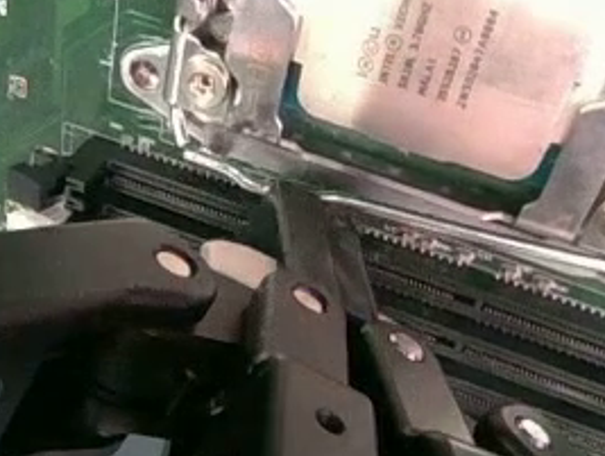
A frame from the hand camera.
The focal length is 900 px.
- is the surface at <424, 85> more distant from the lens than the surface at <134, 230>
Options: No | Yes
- Yes
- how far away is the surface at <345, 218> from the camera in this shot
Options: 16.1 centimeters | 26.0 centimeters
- 16.1 centimeters
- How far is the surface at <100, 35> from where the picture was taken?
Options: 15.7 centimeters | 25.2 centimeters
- 15.7 centimeters
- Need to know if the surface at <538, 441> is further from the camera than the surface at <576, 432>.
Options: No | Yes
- No
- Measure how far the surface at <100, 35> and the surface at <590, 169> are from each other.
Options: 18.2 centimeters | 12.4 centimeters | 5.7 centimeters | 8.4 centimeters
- 8.4 centimeters
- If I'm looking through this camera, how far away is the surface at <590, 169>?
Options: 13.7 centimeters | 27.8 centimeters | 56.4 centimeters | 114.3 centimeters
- 13.7 centimeters
